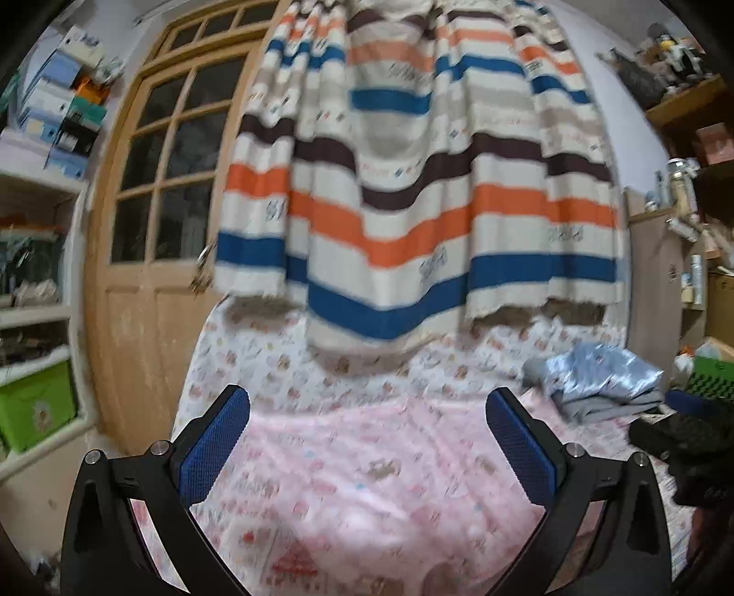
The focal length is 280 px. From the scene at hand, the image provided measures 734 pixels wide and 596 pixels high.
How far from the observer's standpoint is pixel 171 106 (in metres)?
0.695

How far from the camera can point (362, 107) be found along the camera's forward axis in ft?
1.749

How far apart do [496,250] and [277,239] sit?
1.311 feet

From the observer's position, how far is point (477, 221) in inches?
18.84

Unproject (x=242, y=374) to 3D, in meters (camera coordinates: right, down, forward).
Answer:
(-0.277, 0.155, 0.580)

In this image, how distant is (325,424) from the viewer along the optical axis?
422mm

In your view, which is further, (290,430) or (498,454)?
(290,430)

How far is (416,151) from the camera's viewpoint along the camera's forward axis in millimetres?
553

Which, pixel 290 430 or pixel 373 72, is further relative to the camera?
pixel 373 72

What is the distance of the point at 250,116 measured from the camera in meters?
0.453

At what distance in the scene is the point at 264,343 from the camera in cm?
57.4

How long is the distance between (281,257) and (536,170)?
554mm

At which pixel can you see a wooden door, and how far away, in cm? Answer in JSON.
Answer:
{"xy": [151, 229], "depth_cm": 73.6}

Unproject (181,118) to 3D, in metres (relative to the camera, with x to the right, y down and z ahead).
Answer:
(-0.677, -0.691, 0.693)

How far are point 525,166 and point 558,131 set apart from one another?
8.80 inches

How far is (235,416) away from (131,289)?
103.4 cm

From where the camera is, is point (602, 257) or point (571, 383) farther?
point (602, 257)

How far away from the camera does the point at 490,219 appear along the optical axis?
1.535 feet
